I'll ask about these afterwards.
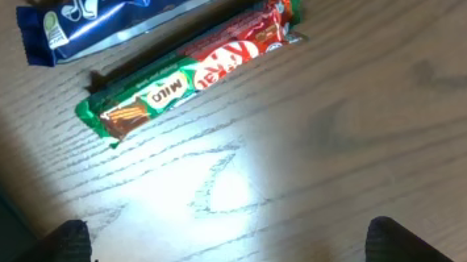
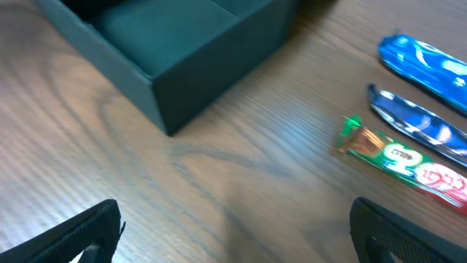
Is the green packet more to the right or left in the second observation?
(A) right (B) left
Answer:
A
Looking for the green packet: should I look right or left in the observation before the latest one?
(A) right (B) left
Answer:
B
